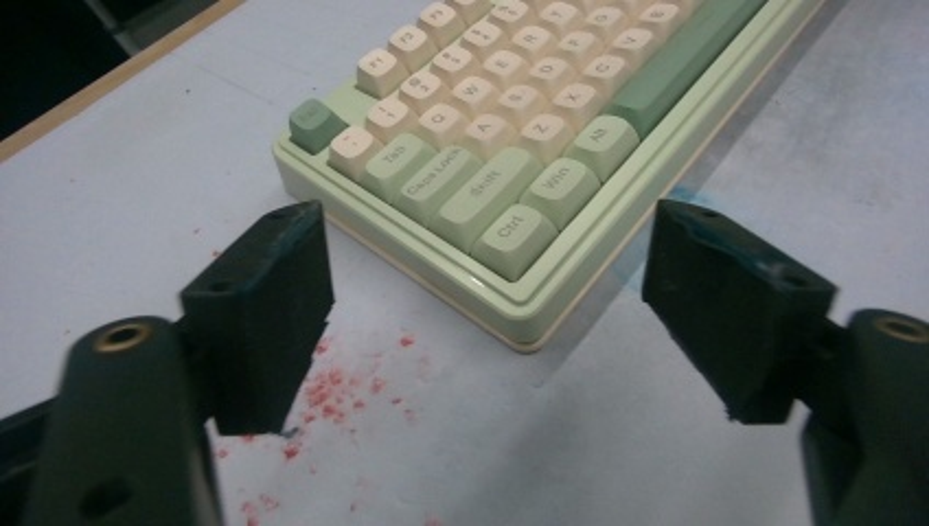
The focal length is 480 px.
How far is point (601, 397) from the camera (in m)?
0.138
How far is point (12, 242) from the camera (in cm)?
26.0
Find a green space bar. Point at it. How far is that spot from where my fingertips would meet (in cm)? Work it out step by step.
Where the fingertips would meet: pixel (486, 242), depth ≈ 10.8 cm
Green space bar: pixel (669, 73), depth ≈ 16.9 cm
Forward = object depth - fingertip depth = 16.9 - 10.8 = 6.1 cm
Right of the fingertips ≈ 6.8 cm
Down from the fingertips ≈ -6.3 cm
Distance = √(forward² + right² + down²) = √(6.1² + 6.8² + (-6.3)²) = 11.1 cm
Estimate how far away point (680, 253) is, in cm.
9.6
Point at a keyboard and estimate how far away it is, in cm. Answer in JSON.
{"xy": [511, 130], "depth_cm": 17.2}
